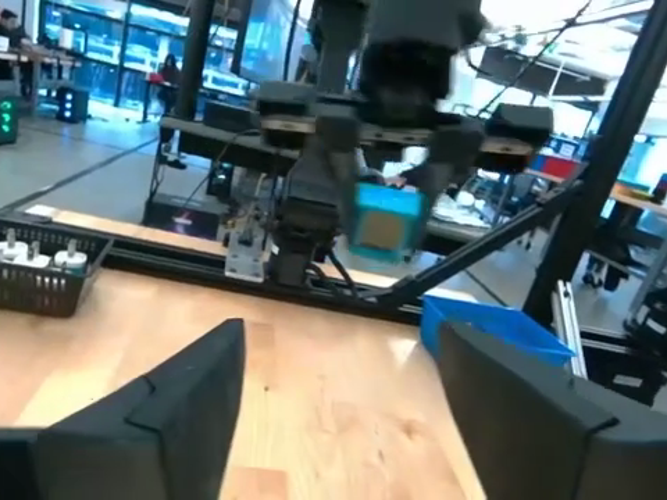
(1) Is it the case that the spot at pixel (378,299) is closer to the camera than the basket at (6,267)?
A) No
B) Yes
Solution: A) No
(2) Does the spot at pixel (99,242) sit beyond the 100 cm mark from the camera?
A) No
B) Yes
Solution: A) No
(3) the depth at the spot at pixel (581,203)?
A) 33.0 cm
B) 9.8 cm
C) 18.0 cm
D) 60.6 cm
Solution: D) 60.6 cm
